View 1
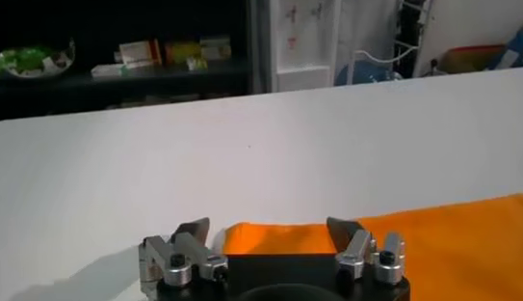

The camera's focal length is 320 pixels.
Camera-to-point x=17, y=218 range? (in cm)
roughly 26.6 centimeters
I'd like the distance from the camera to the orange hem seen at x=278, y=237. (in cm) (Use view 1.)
roughly 23.8 centimeters
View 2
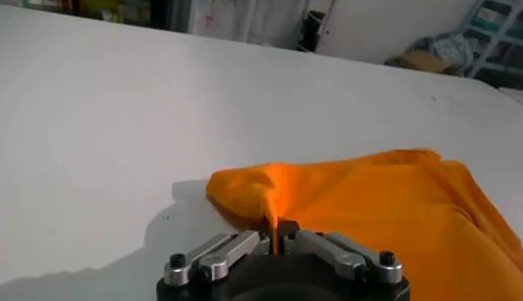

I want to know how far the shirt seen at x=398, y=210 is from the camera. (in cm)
roughly 28.7 centimeters
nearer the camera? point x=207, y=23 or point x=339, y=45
point x=207, y=23
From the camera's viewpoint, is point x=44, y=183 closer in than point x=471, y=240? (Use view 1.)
no
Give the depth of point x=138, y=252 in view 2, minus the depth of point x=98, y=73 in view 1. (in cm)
-121.0 centimeters
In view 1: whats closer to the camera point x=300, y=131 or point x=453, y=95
point x=300, y=131
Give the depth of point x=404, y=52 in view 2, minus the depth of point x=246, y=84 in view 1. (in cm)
88.1 centimeters
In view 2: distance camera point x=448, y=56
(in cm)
roughly 228.6 centimeters
